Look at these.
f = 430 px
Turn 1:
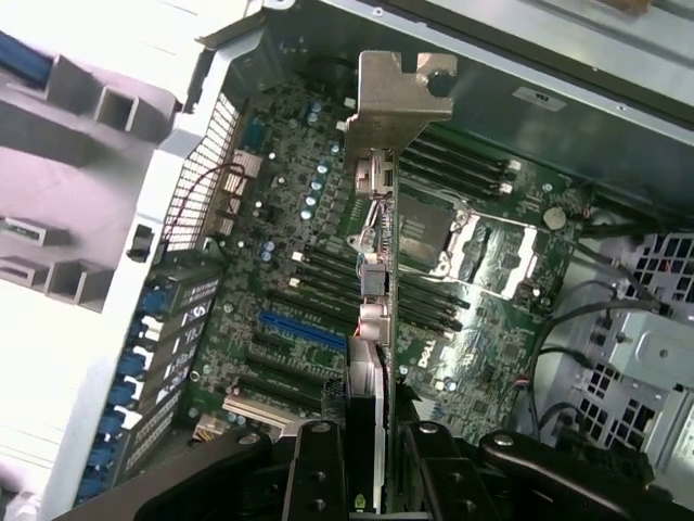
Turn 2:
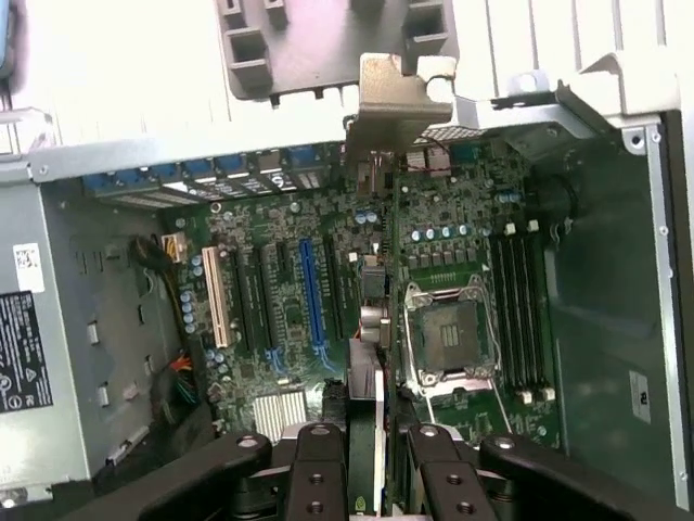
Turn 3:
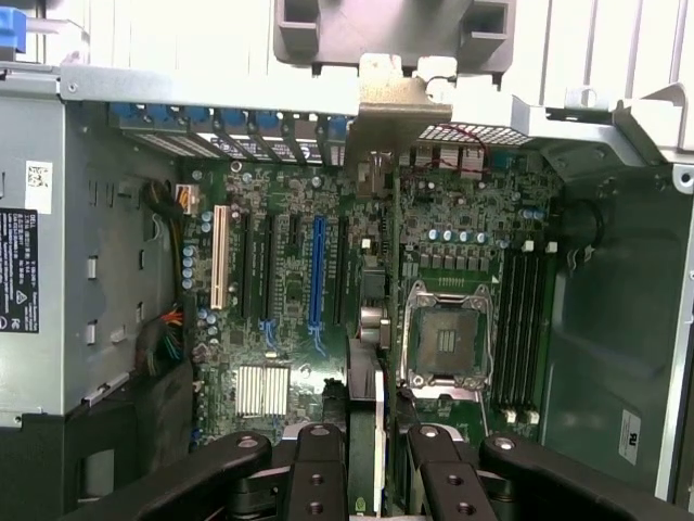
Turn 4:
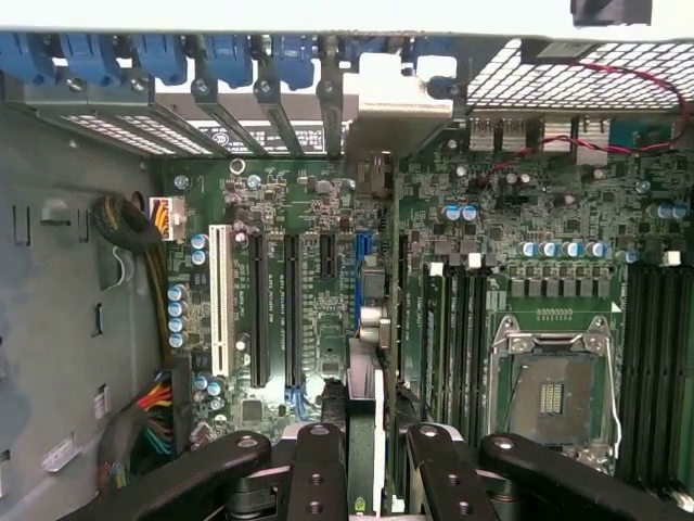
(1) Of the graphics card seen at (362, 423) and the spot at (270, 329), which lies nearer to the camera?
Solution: the graphics card seen at (362, 423)
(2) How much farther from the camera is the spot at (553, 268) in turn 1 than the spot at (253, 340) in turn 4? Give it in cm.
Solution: 12.8 centimetres
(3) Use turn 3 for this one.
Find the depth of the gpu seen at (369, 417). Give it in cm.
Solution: 12.8 centimetres
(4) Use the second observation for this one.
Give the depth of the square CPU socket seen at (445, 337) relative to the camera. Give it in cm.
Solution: 37.7 centimetres
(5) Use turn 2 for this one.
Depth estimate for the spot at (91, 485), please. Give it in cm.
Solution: 23.3 centimetres
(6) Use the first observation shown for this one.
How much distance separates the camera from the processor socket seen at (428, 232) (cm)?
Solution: 37.2 centimetres
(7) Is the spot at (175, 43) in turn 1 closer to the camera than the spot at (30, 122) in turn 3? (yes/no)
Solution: no
